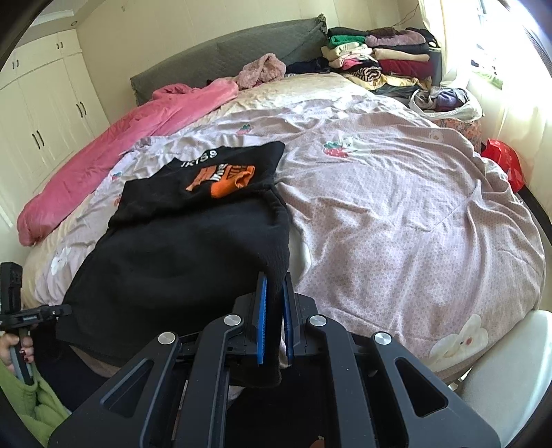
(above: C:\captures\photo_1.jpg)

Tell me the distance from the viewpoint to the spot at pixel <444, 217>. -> Around 0.216 meters.
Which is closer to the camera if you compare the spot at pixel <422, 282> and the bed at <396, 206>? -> The spot at pixel <422, 282>.
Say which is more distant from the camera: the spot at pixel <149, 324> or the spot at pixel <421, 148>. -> The spot at pixel <421, 148>.
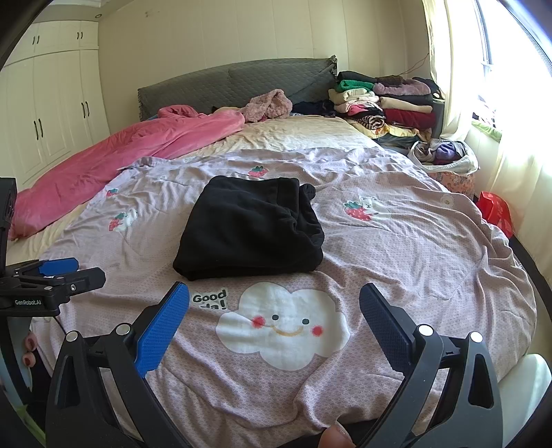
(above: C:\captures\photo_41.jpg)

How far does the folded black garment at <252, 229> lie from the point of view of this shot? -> Around 0.270 meters.
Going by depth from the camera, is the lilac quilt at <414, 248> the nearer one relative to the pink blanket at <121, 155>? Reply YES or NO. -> YES.
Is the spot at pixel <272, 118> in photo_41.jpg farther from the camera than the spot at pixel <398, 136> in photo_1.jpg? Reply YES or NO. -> YES.
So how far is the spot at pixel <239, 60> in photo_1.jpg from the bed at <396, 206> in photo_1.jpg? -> Around 2.114 meters.
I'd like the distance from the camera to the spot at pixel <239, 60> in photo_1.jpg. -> Around 1.561 meters.
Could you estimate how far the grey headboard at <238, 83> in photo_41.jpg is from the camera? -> Around 1.730 meters.
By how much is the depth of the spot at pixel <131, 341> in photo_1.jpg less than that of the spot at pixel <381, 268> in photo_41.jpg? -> 0.106 meters.
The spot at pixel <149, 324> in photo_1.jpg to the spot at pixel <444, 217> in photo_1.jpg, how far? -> Around 0.369 meters.
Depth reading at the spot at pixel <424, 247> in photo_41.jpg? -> Around 0.285 meters.
